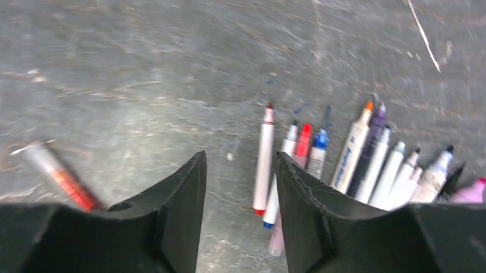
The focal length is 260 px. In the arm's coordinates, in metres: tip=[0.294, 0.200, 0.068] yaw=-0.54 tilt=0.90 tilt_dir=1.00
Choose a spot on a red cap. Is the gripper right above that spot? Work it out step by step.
Red cap: pixel (301, 149)
Going straight down, the gripper lands at: (238, 149)
Error right in the image ≈ 0.048 m
Error up in the image ≈ 0.001 m
Image right, in the arm's axes = (cos(yaw), sin(yaw)) = (cos(-0.54), sin(-0.54)) = (0.858, -0.514)
Image up, in the arm's axes = (-sin(yaw), cos(yaw)) = (0.514, 0.858)
Move = error right × image right + error up × image up = 0.048 × (0.858, -0.514) + 0.001 × (0.514, 0.858) = (0.042, -0.024) m
New position = tip + move = (0.294, 0.200) + (0.042, -0.024) = (0.336, 0.176) m
Distance to move = √(0.042² + (-0.024)²) = 0.048 m
Lined up (within 0.02 m)? 0.048 ≥ 0.02, so no
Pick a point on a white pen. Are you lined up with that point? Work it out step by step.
White pen: pixel (381, 193)
Going straight down, the gripper lands at: (238, 149)
Error right in the image ≈ 0.112 m
Error up in the image ≈ -0.035 m
Image right, in the arm's axes = (cos(yaw), sin(yaw)) = (cos(-0.54), sin(-0.54)) = (0.858, -0.514)
Image up, in the arm's axes = (-sin(yaw), cos(yaw)) = (0.514, 0.858)
Move = error right × image right + error up × image up = 0.112 × (0.858, -0.514) + (-0.035) × (0.514, 0.858) = (0.078, -0.088) m
New position = tip + move = (0.294, 0.200) + (0.078, -0.088) = (0.372, 0.112) m
Distance to move = √(0.078² + (-0.088)²) = 0.118 m
Lined up (within 0.02 m)? 0.118 ≥ 0.02, so no
